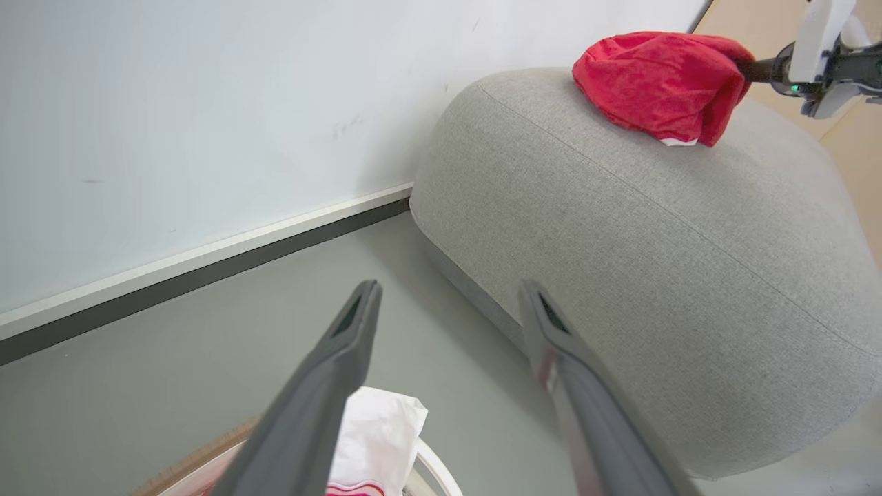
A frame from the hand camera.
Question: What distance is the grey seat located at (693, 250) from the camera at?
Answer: 31.0 cm

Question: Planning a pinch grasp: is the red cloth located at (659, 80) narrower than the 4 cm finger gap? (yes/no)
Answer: No

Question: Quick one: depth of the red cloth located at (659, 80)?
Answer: 34.2 cm

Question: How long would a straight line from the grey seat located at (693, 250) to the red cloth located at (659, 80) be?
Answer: 17.9 cm

